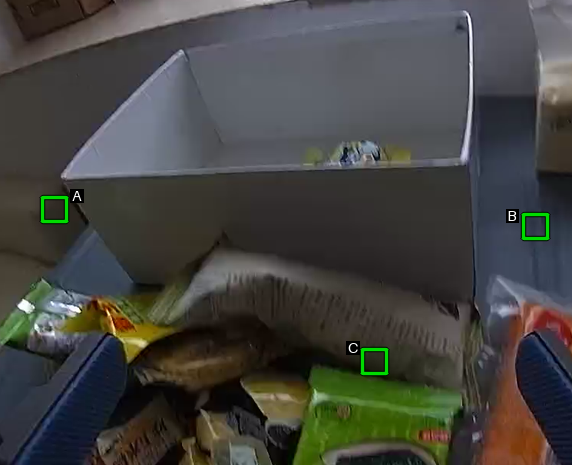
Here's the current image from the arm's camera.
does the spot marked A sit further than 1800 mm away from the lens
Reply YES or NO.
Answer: NO
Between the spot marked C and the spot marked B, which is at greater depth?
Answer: spot marked B
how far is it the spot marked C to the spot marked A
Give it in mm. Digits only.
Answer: 828
